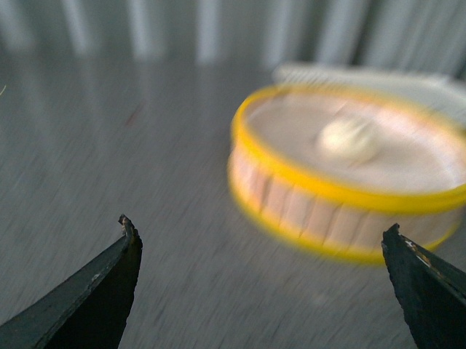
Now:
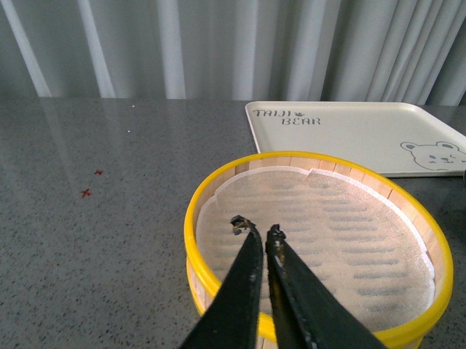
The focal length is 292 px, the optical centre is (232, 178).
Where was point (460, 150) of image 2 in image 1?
out of view
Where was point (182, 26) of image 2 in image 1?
out of view
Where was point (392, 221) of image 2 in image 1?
out of view
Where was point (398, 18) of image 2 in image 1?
out of view
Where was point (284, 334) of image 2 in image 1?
on the gripper
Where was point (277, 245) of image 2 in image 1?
on the gripper
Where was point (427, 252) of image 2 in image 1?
out of view
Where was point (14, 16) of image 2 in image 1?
out of view
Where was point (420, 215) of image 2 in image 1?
out of view
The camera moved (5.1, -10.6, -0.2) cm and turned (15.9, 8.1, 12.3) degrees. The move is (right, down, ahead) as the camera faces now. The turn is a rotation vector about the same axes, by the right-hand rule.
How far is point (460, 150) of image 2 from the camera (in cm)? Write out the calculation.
Same point in image 1: out of view, so can't triangulate
Estimated depth ≈ 50.9 cm
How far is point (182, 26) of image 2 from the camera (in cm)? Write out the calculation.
Same point in image 1: out of view, so can't triangulate
Estimated depth ≈ 57.1 cm
